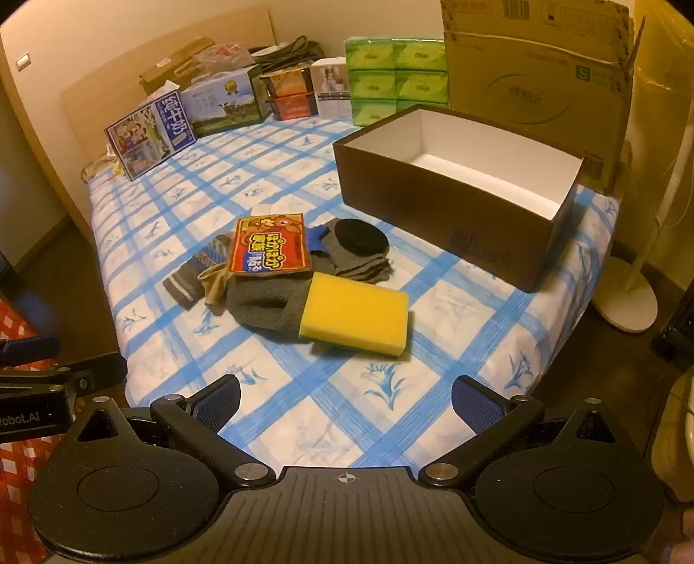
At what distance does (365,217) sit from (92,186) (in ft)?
4.051

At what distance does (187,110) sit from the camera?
913mm

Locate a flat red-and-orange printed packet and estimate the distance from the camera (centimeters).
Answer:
[271, 250], 43.0 centimeters

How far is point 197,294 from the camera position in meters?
0.446

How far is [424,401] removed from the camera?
0.312 metres

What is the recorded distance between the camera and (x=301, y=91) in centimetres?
85.5

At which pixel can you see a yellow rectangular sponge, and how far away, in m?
(355, 313), 0.340 m

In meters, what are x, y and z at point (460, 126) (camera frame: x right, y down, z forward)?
(0.217, -0.327, 0.524)

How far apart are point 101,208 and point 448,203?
1.022m

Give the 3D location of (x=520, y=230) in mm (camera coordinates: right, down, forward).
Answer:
(199, -79, 326)

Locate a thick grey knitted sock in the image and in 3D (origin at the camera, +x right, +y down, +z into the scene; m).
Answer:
(260, 304), at (-0.105, 0.005, 0.398)

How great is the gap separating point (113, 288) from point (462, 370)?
24.26 inches

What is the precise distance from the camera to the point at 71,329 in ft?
3.971

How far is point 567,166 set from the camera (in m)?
0.416

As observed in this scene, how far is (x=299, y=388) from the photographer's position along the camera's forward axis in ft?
1.123

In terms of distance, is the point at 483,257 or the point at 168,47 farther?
the point at 168,47

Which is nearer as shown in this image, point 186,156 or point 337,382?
point 337,382

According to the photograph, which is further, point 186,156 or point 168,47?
point 168,47

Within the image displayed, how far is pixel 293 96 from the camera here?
2.851 feet

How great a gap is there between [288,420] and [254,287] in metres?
0.170
